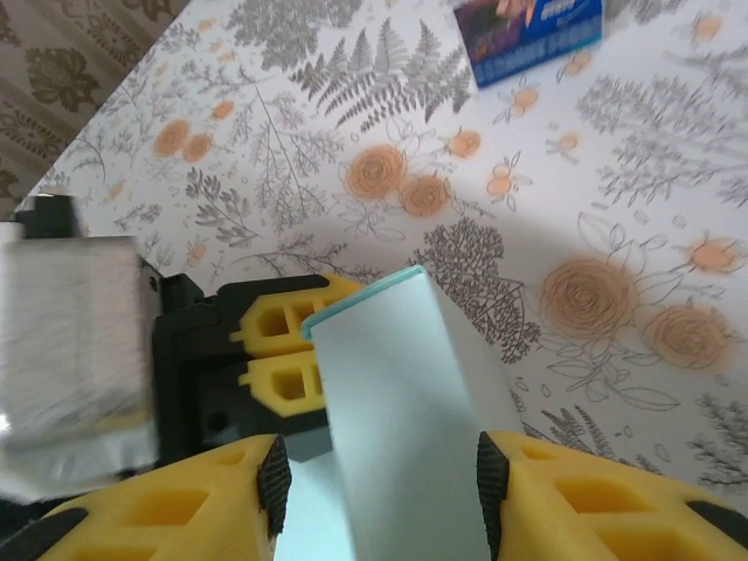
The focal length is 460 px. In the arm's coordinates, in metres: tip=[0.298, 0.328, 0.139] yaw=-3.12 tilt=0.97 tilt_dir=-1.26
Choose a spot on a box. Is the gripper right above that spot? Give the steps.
Box: at (403, 433)
Spot straight below the gripper: (414, 462)
Offset right in the picture: about -0.003 m
Offset up in the picture: about 0.007 m
Picture right, in the arm's axes = (cos(yaw), sin(yaw)) = (cos(-3.12), sin(-3.12)) = (-1.000, -0.022)
Picture up, in the arm's axes = (-sin(yaw), cos(yaw)) = (0.022, -1.000)
Move = offset right * picture right + offset up * picture up = -0.003 * (-1.000, -0.022) + 0.007 * (0.022, -1.000) = (0.003, -0.007) m
New position = tip + move = (0.298, 0.328) + (0.003, -0.007) = (0.301, 0.321) m
Distance to move = sqrt(0.003^2 + (-0.007)^2) = 0.008 m
Lined up (within 0.02 m)? 0.008 < 0.02, so yes
